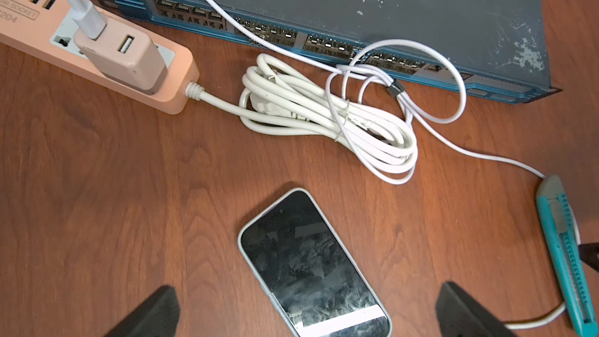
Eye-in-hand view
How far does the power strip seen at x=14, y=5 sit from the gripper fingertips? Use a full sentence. Right now, the power strip seen at x=14, y=5 is 28.5 cm from the gripper tips.
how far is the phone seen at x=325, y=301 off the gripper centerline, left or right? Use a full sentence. Seen from the wrist camera, the phone seen at x=325, y=301 is offset from the fingertips by 1.2 cm right.
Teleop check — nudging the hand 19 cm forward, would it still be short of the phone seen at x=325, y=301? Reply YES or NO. NO.
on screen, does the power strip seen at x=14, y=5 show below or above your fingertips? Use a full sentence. The power strip seen at x=14, y=5 appears above the fingertips in the 2D image.
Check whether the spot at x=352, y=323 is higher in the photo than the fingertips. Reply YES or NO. NO.
